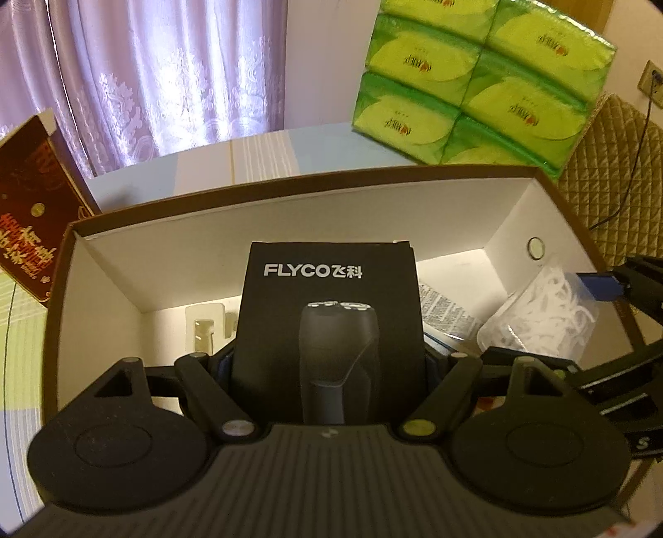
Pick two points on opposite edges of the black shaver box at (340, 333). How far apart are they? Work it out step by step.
Physical size ≈ 7.5 cm
Endpoints: (236, 333), (422, 333)
Size in the image = 422 - 236 = 186 px
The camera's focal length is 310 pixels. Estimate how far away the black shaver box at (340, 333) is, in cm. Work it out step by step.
Distance = focal length · physical size / size in the image = 310 · 7.5 / 186 = 12.5 cm
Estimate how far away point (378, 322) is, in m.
0.122
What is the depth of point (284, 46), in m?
0.921
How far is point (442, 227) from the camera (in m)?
0.242
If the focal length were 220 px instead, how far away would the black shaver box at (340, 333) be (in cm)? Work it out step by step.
Distance = focal length · physical size / size in the image = 220 · 7.5 / 186 = 8.9 cm
